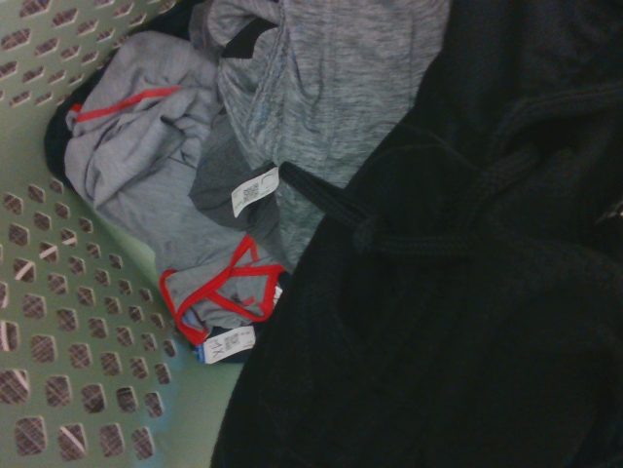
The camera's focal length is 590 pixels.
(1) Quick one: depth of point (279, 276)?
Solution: about 62.9 centimetres
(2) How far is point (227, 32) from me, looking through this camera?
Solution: about 50.9 centimetres
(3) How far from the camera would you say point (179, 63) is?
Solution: about 55.9 centimetres
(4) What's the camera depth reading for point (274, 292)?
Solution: about 62.1 centimetres
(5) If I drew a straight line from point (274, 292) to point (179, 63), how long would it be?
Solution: about 24.7 centimetres
